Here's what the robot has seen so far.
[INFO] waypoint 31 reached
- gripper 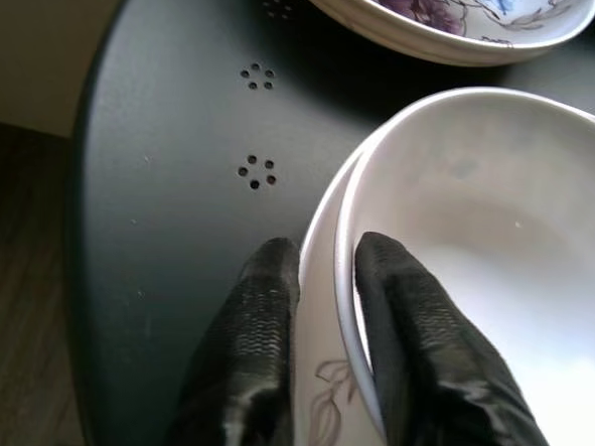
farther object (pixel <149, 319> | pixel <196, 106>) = Pixel <196, 106>.
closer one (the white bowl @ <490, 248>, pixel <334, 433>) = Pixel <334, 433>.
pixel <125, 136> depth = 150 millimeters.
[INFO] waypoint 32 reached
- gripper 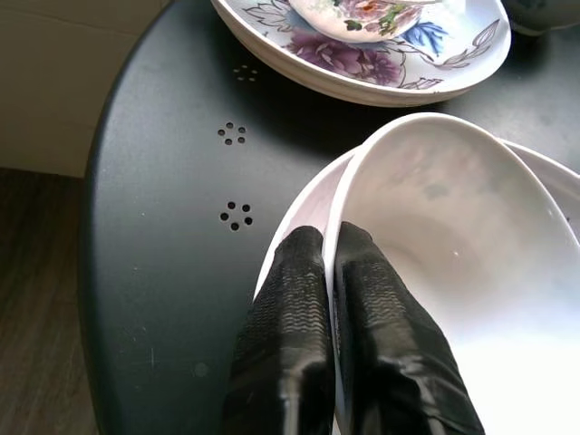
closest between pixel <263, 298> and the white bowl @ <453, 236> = Pixel <263, 298>.
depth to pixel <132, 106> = 191 millimeters.
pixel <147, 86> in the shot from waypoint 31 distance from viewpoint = 161 millimeters.
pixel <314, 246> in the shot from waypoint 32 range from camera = 78 millimeters.
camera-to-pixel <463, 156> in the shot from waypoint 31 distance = 152 millimeters.
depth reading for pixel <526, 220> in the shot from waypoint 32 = 150 millimeters.
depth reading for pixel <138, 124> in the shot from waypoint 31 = 153 millimeters.
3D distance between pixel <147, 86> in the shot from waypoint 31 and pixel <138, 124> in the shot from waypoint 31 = 19 millimeters.
